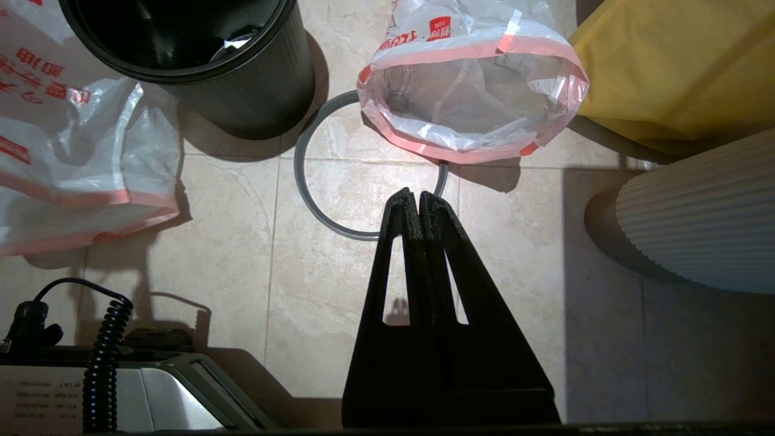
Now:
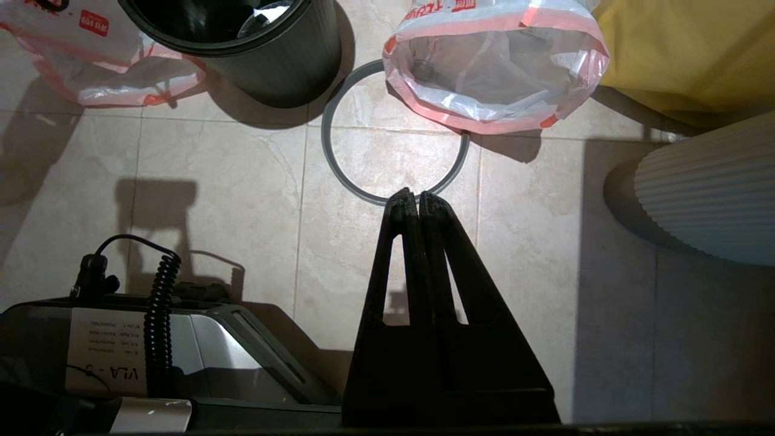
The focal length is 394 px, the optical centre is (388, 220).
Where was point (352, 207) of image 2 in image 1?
[327, 242]
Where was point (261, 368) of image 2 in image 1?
[223, 427]
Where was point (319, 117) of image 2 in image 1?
[292, 149]
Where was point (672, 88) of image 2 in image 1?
[647, 116]
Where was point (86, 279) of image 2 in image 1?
[21, 331]
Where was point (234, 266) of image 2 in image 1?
[199, 309]
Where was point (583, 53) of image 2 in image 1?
[562, 79]
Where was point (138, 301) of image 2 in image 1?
[80, 355]
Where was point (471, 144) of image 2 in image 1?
[449, 174]
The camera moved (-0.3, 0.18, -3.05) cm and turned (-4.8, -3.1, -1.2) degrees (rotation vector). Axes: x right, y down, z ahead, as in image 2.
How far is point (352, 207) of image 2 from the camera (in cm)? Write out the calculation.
In image 1: (327, 242)
Lens distortion: small
With the camera's turn undone = (327, 242) rotated by (4.8, 3.1, 1.2) degrees = (349, 208)
Shift in x = 349 − 352 = -3 px, too small to triangulate
Estimated depth ≈ 67.6 cm
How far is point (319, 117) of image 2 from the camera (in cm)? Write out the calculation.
In image 1: (292, 149)
Lens distortion: small
With the camera's turn undone = (292, 149) rotated by (4.8, 3.1, 1.2) degrees = (315, 114)
Shift in x = 315 − 319 = -4 px, too small to triangulate
Estimated depth ≈ 68.6 cm
